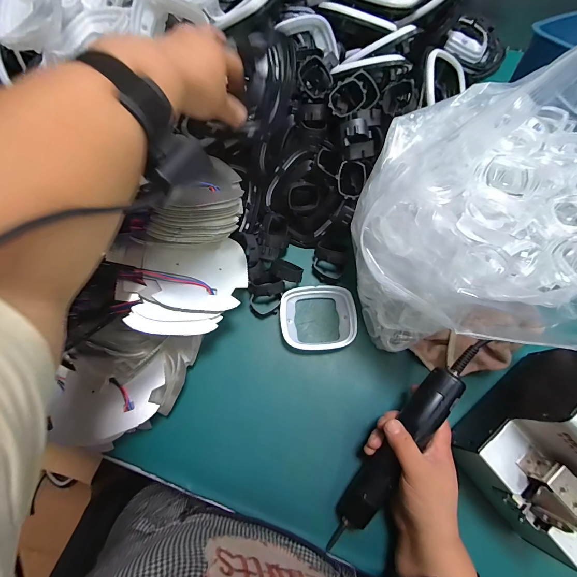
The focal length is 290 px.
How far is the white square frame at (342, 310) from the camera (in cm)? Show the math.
Edge pixels: (279, 318), (357, 318)
Actual span across the view ≈ 11.1 cm
Span in the image = 357 - 279 = 78 px
Distance = focal length × actual span / span in the image = 290 × 11.1 / 78 = 41.3 cm
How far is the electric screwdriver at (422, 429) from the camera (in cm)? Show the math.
Edge pixels: (479, 340), (325, 551)
Actual span across the view ≈ 29.5 cm
Span in the image = √((479 - 325)² + (551 - 340)²) = 261 px
Distance = focal length × actual span / span in the image = 290 × 29.5 / 261 = 32.8 cm
